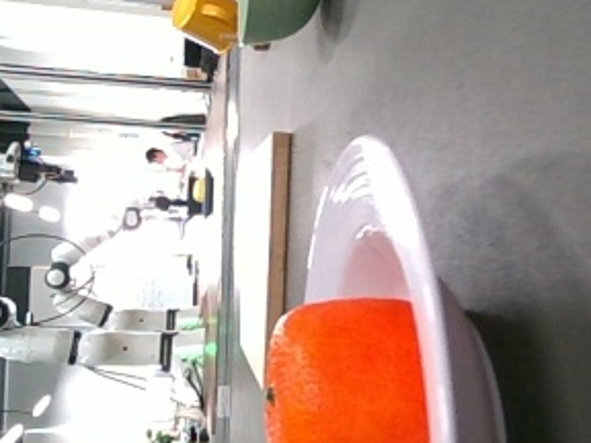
### How far back from the lens is the orange?
Roughly 21.2 centimeters.

### Distance of point (569,238) from the lens?
Roughly 18.2 centimeters.

### Is point (546,9) more in the foreground than point (464,29)?
Yes.

